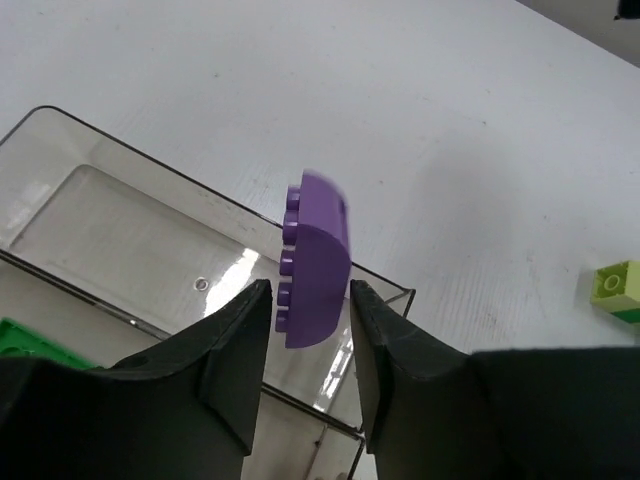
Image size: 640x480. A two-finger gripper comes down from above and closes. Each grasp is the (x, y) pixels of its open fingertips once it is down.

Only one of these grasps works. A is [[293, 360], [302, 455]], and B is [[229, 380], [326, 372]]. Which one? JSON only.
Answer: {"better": "A", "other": "slips"}

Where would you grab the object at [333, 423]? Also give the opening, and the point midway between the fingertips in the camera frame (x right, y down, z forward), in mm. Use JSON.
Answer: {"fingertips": [[290, 432], [313, 384]], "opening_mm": 27, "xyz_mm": [-11, 89, 213]}

